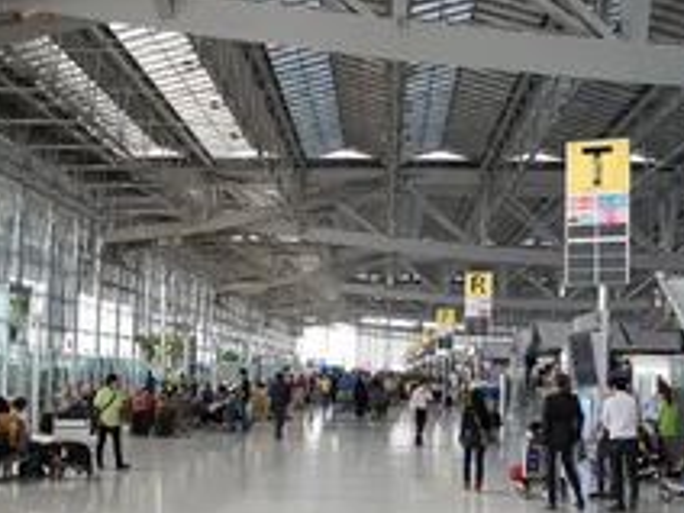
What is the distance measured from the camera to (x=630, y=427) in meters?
16.5

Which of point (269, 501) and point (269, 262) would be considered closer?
point (269, 501)

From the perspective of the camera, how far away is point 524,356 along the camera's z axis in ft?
151

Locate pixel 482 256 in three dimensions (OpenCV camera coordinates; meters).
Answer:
(4.48, 0.02, 42.25)

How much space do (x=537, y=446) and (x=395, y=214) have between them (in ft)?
81.2

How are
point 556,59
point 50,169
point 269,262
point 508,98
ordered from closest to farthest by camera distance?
point 556,59 < point 508,98 < point 50,169 < point 269,262

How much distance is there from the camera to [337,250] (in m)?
63.2

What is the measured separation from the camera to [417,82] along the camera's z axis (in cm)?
3094

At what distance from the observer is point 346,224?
55785 mm

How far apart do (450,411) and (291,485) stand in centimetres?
4363

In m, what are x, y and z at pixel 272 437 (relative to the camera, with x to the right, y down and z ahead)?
(-1.89, 4.93, 35.89)

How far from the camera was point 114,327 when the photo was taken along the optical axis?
5351 centimetres

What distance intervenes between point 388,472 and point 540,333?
24030 mm

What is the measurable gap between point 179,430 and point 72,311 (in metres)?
10.9

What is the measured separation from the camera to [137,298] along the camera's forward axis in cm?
5928

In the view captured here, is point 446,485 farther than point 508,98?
No

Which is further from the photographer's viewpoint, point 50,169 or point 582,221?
point 50,169

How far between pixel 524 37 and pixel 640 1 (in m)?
1.43

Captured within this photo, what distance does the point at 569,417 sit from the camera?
16.5 meters

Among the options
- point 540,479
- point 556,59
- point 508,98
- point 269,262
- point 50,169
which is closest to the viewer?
point 556,59

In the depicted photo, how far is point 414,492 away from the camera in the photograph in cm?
1942

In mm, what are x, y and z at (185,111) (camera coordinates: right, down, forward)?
(-4128, -3815, 35276)

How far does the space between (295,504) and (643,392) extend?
728cm
